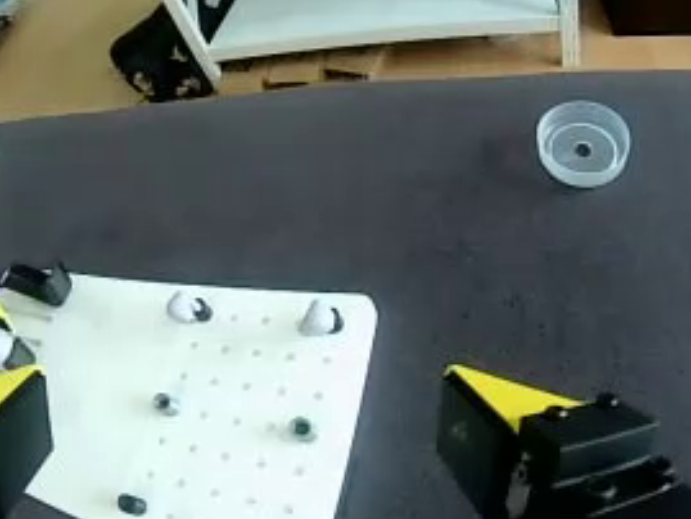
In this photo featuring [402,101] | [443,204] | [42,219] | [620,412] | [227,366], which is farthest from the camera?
[42,219]

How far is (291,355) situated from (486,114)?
0.208 metres

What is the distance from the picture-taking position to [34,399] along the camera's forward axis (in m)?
0.093

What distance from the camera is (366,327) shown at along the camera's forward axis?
0.289m

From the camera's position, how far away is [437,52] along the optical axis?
1.560 m

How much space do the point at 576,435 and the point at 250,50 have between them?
168.1 centimetres

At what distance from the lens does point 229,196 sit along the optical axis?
0.377 metres

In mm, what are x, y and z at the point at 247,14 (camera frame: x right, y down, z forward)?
(-313, -819, 1666)

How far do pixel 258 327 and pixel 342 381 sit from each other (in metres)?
0.061

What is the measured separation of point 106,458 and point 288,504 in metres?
0.112

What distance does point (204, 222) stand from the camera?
370 millimetres

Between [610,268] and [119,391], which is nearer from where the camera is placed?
[610,268]

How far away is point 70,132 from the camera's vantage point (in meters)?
0.485

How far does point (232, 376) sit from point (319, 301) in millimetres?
63

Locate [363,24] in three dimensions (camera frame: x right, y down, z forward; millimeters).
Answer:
(66, -670, 1463)

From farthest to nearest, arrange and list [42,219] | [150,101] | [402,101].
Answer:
1. [150,101]
2. [42,219]
3. [402,101]

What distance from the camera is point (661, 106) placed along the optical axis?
0.321 meters

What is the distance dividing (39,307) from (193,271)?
0.125 metres

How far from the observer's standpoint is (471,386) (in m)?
0.103

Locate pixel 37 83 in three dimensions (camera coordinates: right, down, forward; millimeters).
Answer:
(-1463, -823, 2198)

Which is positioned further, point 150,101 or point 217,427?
point 150,101

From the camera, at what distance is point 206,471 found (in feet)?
0.859

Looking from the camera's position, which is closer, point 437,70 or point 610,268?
point 610,268
